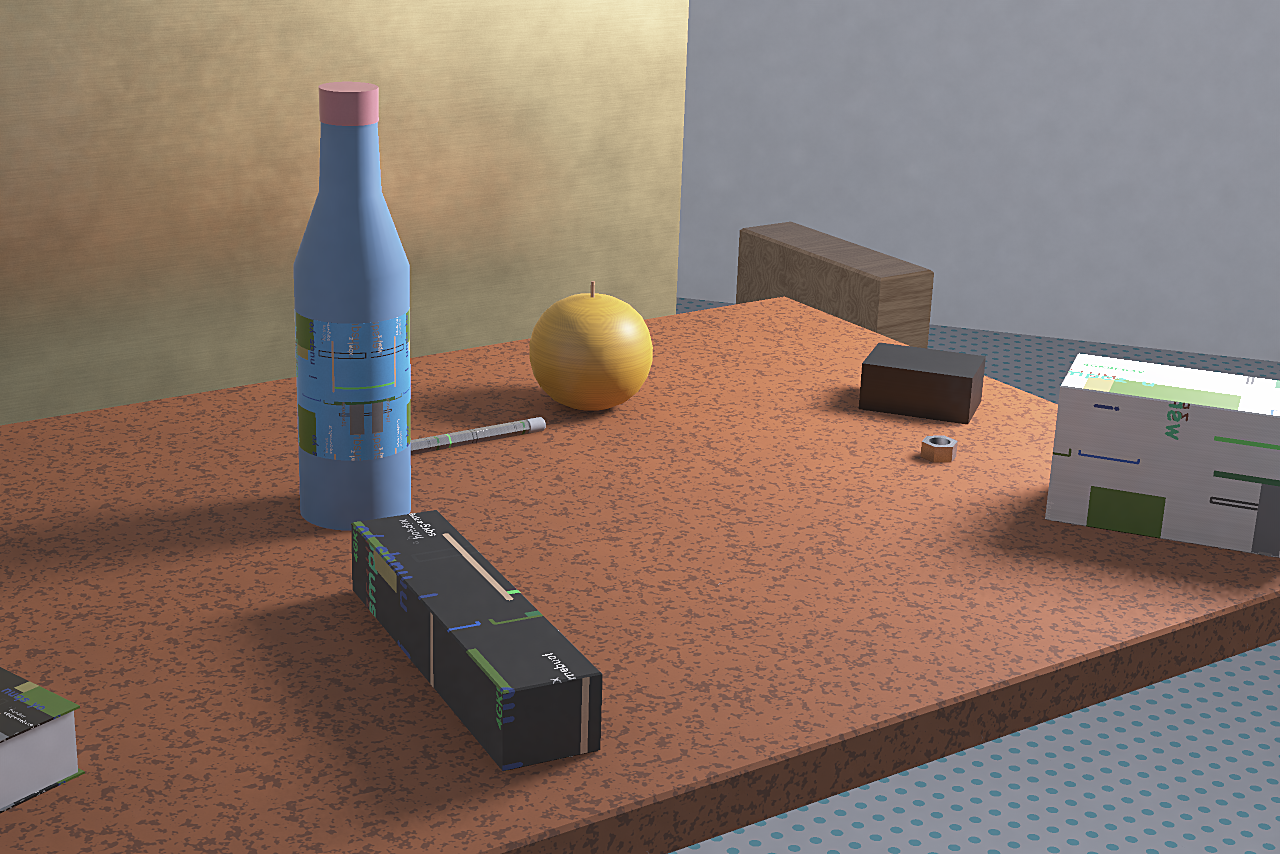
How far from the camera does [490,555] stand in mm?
1002

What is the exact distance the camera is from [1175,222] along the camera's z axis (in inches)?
149.05

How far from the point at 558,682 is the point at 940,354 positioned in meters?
0.536

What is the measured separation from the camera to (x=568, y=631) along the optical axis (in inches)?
36.27

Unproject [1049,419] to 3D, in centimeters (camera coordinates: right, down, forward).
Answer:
(26.2, -0.5, 123.5)

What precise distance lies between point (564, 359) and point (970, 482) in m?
0.257

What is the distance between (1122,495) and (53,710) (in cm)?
57.8

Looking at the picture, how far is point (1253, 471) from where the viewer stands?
1.024 m

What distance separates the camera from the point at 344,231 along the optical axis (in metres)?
0.980

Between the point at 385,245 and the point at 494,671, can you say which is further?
the point at 385,245

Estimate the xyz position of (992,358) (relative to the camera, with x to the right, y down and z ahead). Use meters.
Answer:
(0.690, -0.134, 3.776)

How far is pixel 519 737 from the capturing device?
0.793 meters

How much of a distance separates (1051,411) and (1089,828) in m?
1.034

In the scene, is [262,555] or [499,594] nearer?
[499,594]

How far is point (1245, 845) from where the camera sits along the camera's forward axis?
212.5cm

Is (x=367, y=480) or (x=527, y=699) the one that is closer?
(x=527, y=699)

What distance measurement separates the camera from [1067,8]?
12.172 feet
